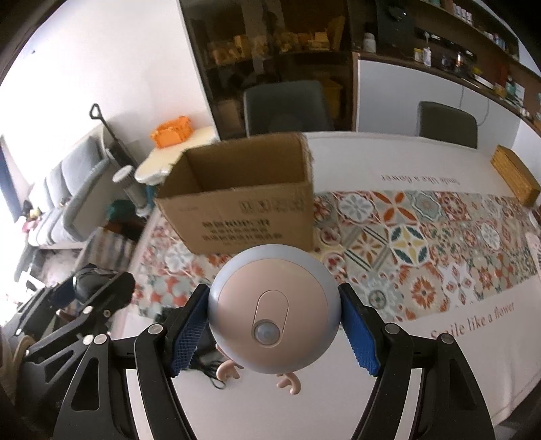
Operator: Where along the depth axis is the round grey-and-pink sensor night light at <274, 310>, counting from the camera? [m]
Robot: 0.089 meters
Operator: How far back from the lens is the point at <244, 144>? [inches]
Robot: 13.4 inches
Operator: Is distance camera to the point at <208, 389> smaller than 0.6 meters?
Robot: yes
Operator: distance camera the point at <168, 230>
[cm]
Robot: 45.1 centimeters
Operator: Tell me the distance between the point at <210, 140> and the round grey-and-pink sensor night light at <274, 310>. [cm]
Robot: 141.2 centimeters
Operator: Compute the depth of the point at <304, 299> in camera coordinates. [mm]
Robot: 92 millimeters
